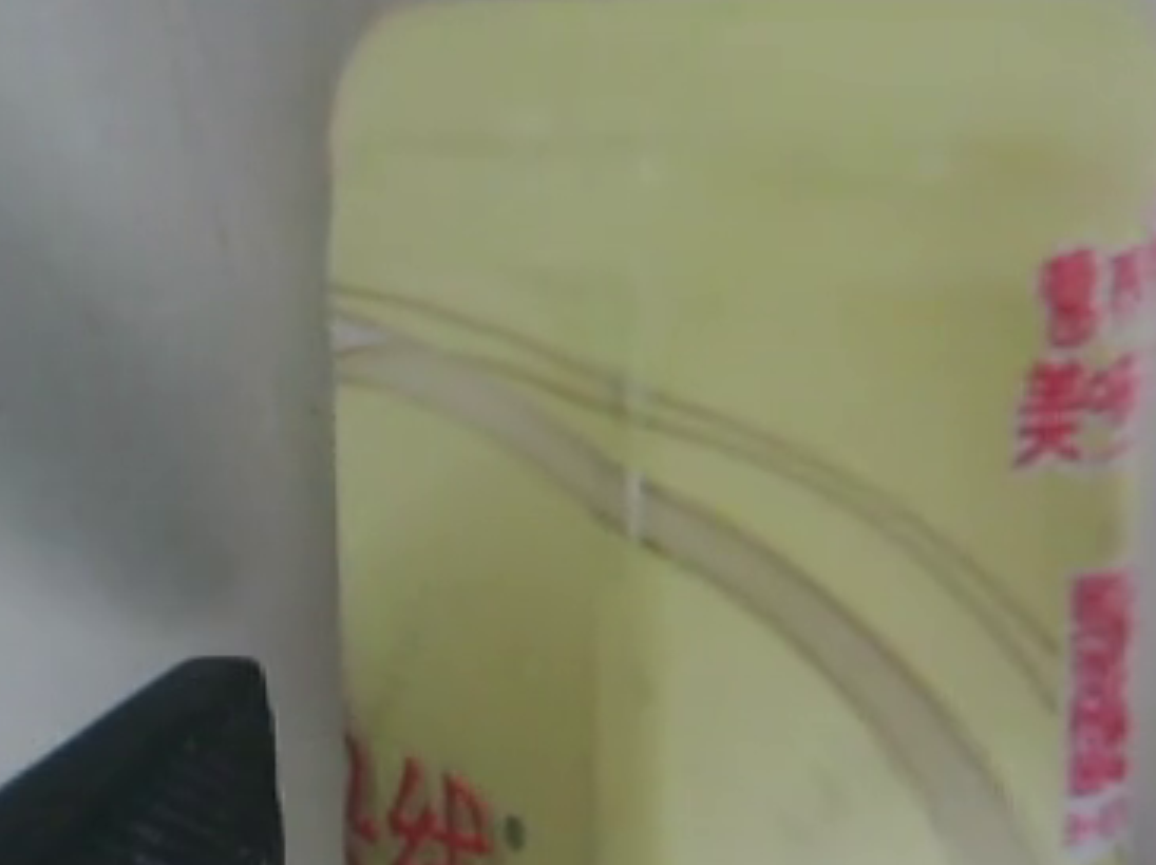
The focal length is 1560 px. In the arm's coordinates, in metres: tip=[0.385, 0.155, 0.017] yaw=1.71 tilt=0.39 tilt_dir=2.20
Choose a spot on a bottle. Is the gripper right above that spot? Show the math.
Bottle: pixel (761, 172)
Going straight down, the gripper lands at: (806, 778)
Gap right in the image ≈ -0.011 m
Gap up in the image ≈ 0.048 m
Image right, in the arm's axes = (cos(yaw), sin(yaw)) = (cos(1.71), sin(1.71)) = (-0.139, 0.990)
Image up, in the arm's axes = (-sin(yaw), cos(yaw)) = (-0.990, -0.139)
Move = gap right × image right + gap up × image up = -0.011 × (-0.139, 0.990) + 0.048 × (-0.990, -0.139) = (-0.046, -0.018) m
New position = tip + move = (0.385, 0.155) + (-0.046, -0.018) = (0.339, 0.137) m
Distance to move = √((-0.046)² + (-0.018)²) = 0.049 m
Lined up (within 0.02 m)? 0.049 ≥ 0.02, so no
